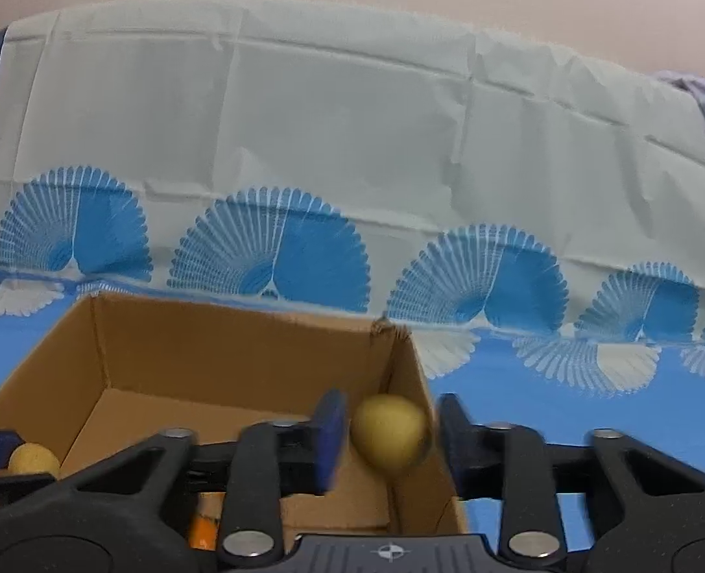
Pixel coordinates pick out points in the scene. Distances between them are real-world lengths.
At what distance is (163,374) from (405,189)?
39.1 cm

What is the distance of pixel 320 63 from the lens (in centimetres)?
59.7

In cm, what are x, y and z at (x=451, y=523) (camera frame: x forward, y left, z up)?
(22.2, -4.9, -12.0)

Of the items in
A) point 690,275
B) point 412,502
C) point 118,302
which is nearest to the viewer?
point 412,502

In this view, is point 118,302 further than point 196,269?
No

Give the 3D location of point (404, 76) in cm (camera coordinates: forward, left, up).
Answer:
(60.9, -6.6, 28.3)

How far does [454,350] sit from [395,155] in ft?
0.885

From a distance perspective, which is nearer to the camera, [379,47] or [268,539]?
[268,539]

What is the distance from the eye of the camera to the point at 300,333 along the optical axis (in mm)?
406

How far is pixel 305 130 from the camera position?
0.614 m

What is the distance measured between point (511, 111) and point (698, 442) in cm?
51.1

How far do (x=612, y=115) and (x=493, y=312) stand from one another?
0.360 m

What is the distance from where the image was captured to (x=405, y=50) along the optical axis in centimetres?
60.2

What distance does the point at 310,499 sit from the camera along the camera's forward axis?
1.132 feet

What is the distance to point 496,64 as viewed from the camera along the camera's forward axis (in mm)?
614

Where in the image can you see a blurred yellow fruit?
(390, 434)

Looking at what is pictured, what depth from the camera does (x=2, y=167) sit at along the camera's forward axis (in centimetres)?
57.2

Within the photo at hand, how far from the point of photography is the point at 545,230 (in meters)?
0.659
